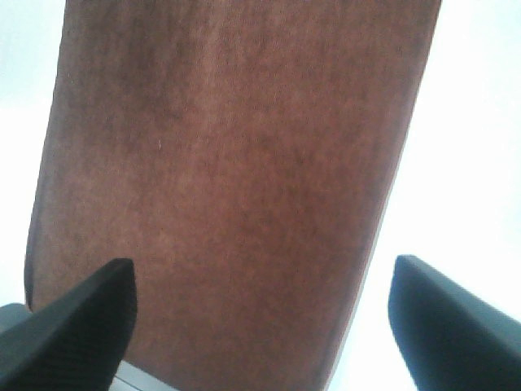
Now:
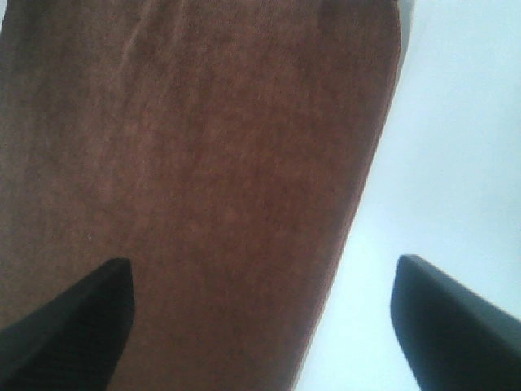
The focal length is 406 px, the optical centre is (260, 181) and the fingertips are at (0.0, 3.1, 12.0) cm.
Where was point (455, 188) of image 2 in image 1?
out of view
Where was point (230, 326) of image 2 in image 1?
[303, 206]
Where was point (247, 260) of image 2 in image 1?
[317, 137]
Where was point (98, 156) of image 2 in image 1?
[165, 65]
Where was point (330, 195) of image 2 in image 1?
[398, 57]
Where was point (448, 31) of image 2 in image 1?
out of view
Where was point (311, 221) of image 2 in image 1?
[379, 86]
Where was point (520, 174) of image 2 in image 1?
out of view
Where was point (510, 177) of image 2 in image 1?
out of view
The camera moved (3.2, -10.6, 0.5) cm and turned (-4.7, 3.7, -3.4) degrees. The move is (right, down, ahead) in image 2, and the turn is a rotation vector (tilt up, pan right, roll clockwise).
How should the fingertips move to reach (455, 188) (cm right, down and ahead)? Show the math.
Match in image 1: out of view, so can't triangulate
Depth by eye: about 23.6 cm
Right of the camera = (x - centre x) * depth / focal length = (455 - 260) * 23.6 / 406 = 11.3 cm
Down from the camera = (y - centre y) * depth / focal length = (188 - 181) * 23.6 / 406 = 0.4 cm
From the fingertips = (right, down, depth) - fingertips = (11.3, 0.4, 23.6) - (0.0, 3.1, 12.0) = (11.3, -2.7, 11.6) cm
Would closing now pinch that exact spot? no
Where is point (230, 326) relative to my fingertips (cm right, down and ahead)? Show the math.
Match in image 1: (303, 206)
Lens distortion: small
With the camera's turn undone = (303, 206) rotated by (4.7, -3.7, 3.4) degrees = (276, 174)
Disparity in y = 174 - 326 = -152 px
Pixels from centre = 174 - 181 = -7 px
Depth = (focal length * move down - pixels from centre * move ahead) / disparity = (406 * (-10.6) - (-7) * 0.5) / (-152) = (-4303.6 - (-3.5)) / (-152) = -4300.1 / (-152) = 28.3 cm
Right of the camera = (x - centre x) * depth / focal length = (230 - 260) * 28.3 / 406 = -2.1 cm
Down from the camera = (y - centre y) * depth / focal length = (326 - 181) * 28.3 / 406 = 10.1 cm
From the fingertips = (right, down, depth) - fingertips = (-2.1, 10.1, 28.3) - (0.0, 3.1, 12.0) = (-2.1, 7.0, 16.3) cm
Would closing now pinch that exact spot? no
